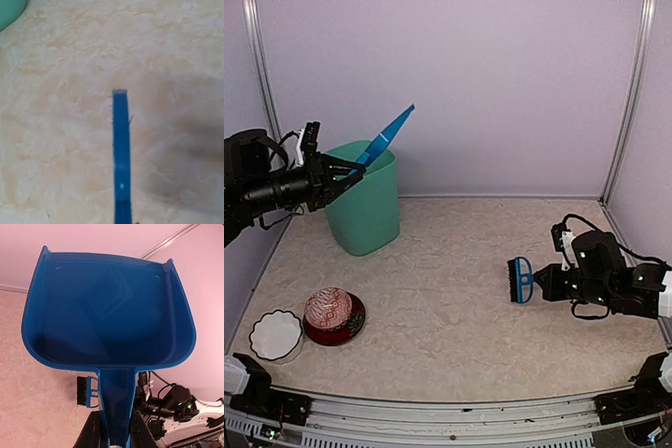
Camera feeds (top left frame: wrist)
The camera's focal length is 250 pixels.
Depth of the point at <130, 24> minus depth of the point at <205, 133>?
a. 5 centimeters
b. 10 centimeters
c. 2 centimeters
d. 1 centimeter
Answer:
b
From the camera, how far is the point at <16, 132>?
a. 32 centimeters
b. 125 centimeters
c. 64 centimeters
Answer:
a
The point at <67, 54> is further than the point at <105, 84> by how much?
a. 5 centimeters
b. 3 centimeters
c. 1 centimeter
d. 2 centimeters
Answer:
a
